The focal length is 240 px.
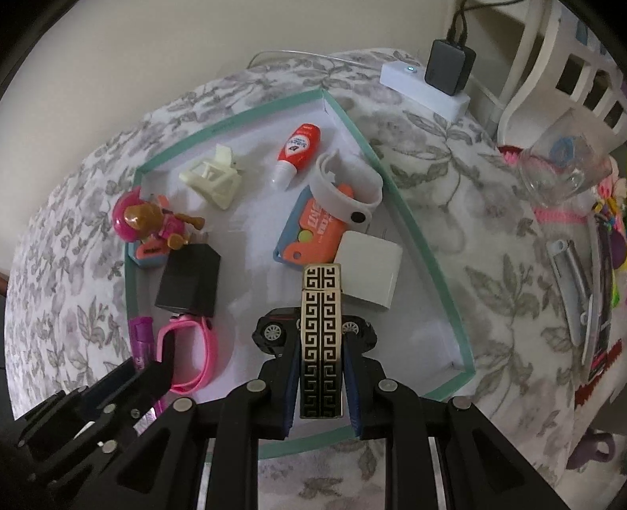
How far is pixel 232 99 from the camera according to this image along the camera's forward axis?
28.0 cm

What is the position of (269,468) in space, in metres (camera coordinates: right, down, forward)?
(-0.034, 0.156, 0.127)

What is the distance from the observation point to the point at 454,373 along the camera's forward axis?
5.20 inches

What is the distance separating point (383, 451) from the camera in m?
0.124

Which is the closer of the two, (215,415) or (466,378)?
(215,415)

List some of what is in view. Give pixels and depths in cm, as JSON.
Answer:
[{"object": "cream clip", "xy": [213, 181], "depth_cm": 18.7}, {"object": "black box", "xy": [189, 280], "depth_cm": 15.5}, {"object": "power strip", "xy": [425, 93], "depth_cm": 22.6}, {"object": "white cube", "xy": [370, 268], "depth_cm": 14.6}, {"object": "black toy car", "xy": [275, 331], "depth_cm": 13.5}, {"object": "purple lighter", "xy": [142, 341], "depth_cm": 10.8}]

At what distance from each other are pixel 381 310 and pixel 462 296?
0.222 feet

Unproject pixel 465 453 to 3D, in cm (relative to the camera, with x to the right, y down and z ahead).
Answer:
(4.1, 5.2, 3.9)

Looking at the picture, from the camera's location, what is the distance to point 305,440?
0.119 meters

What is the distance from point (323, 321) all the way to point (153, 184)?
25.9 centimetres

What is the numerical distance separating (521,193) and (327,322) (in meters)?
0.251

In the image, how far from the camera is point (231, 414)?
0.196 feet

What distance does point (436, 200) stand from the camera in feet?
0.623

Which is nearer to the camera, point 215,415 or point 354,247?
point 215,415

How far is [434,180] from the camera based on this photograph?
198 millimetres

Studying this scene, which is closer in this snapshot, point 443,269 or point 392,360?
point 392,360

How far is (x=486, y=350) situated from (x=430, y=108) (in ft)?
0.893

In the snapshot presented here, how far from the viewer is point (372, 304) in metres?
0.153
